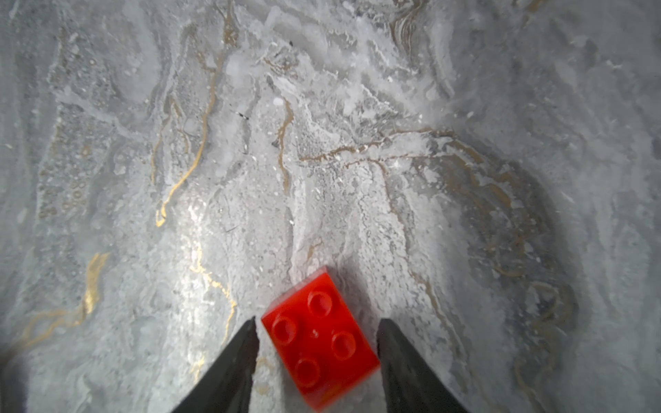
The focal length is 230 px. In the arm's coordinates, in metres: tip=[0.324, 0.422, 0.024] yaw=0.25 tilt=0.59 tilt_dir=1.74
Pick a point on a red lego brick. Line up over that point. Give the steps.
Red lego brick: at (329, 357)
Spot straight below the gripper: (322, 334)
Offset right in the image ≈ 0.002 m
Offset up in the image ≈ -0.004 m
Image right, in the arm's axes = (cos(yaw), sin(yaw)) = (cos(0.25), sin(0.25)) = (0.969, 0.247)
Image up, in the arm's axes = (-sin(yaw), cos(yaw)) = (-0.247, 0.969)
Move = offset right × image right + offset up × image up = 0.002 × (0.969, 0.247) + (-0.004) × (-0.247, 0.969) = (0.003, -0.003) m
Goal = tip + move = (0.324, 0.422) + (0.003, -0.003) = (0.327, 0.419) m
Distance to move = √(0.003² + (-0.003)²) = 0.004 m
Lined up already (within 0.02 m)? 0.004 < 0.02, so yes
